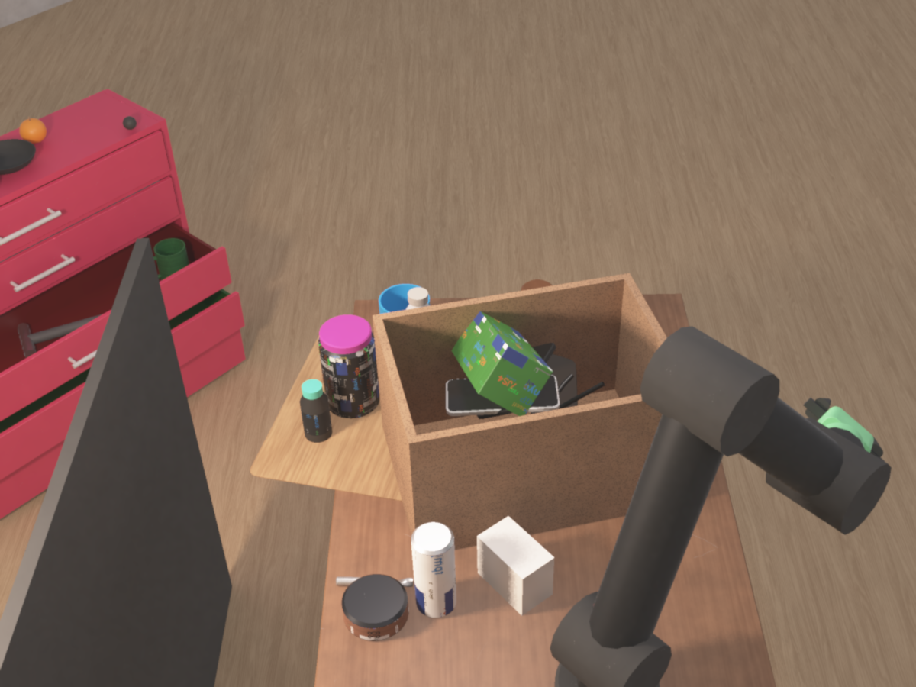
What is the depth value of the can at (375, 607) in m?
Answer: 1.48 metres
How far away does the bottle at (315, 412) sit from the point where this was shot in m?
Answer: 1.71 metres
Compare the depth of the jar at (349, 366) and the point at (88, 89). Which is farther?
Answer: the point at (88, 89)
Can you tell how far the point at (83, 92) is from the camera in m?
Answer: 4.29 metres
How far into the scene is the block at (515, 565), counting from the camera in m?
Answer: 1.47 metres
